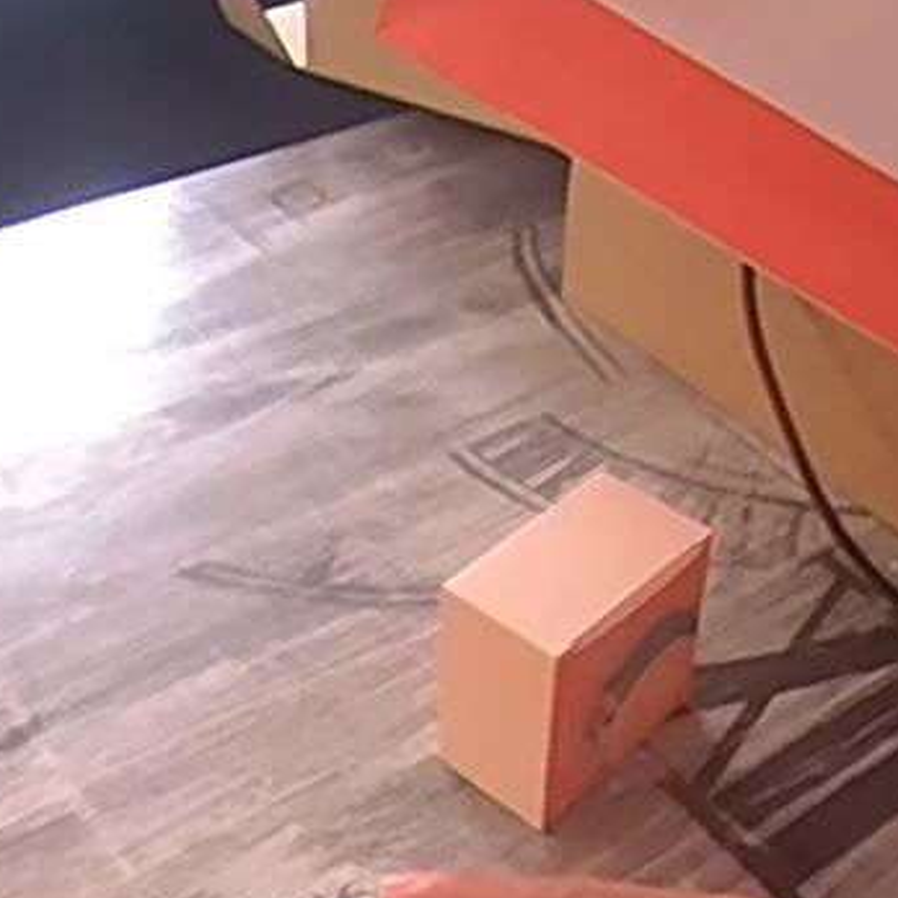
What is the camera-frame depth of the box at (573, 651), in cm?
55.2
